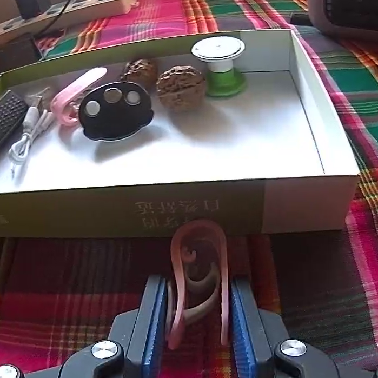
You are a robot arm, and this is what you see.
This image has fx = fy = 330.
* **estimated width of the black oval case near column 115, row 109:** 4.6 cm
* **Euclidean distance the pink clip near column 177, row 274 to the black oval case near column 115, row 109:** 12.1 cm
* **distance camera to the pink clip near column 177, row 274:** 11.8 cm
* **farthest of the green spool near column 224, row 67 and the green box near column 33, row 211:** the green spool
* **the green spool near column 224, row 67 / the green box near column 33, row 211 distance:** 14.6 cm
